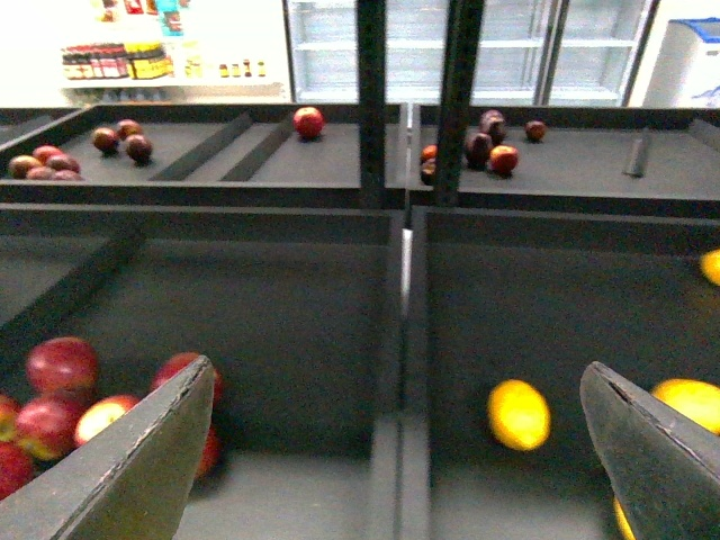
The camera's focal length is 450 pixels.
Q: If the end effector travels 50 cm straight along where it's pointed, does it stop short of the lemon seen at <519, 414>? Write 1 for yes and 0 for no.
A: 0
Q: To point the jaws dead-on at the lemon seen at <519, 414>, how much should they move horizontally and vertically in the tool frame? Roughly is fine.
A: Move 0.16 m to the right and 0.31 m down.
